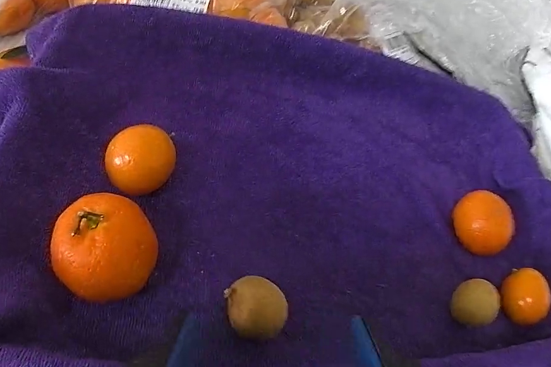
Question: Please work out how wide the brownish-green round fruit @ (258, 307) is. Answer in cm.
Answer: That'd be about 2.5 cm.

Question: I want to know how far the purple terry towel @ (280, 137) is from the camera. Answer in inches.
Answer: Close to 8.7 in.

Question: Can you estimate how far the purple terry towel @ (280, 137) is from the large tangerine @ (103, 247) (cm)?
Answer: About 12.8 cm.

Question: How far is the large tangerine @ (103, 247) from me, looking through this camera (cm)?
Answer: The depth is 12.6 cm.

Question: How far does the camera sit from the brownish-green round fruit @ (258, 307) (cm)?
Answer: Looks like 14.5 cm.

